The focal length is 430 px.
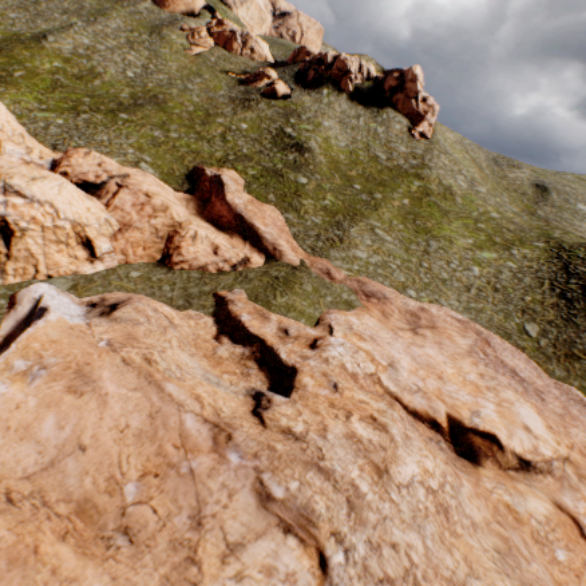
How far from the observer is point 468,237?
44845mm

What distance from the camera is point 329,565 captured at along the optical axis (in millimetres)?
13592

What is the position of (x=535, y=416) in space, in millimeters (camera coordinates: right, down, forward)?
(14010, 7027, 24923)

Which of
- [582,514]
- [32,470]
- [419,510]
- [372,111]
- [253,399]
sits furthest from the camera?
[372,111]

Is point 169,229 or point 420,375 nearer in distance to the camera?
point 420,375

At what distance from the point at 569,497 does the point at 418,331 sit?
12.7m

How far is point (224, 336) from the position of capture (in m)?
25.7

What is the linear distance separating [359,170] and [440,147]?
63.1 ft

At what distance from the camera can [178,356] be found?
20132 millimetres

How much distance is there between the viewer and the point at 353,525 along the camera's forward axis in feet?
48.0

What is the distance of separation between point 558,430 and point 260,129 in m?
46.6

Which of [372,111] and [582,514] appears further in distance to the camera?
[372,111]

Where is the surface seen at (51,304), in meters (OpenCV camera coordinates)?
(-11.09, 0.44, 20.05)

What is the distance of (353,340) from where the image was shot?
27.4 m

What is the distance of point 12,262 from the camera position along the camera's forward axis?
28.5 m

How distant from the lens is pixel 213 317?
1118 inches

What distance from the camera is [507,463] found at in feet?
71.6

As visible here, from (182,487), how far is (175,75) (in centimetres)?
6526

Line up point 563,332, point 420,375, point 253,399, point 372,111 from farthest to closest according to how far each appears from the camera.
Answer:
point 372,111 → point 563,332 → point 420,375 → point 253,399

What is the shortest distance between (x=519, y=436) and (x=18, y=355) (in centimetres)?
2376

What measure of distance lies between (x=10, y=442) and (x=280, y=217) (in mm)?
29364

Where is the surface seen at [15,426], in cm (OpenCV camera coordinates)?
(-945, 447, 1521)

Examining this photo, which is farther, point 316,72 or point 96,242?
point 316,72
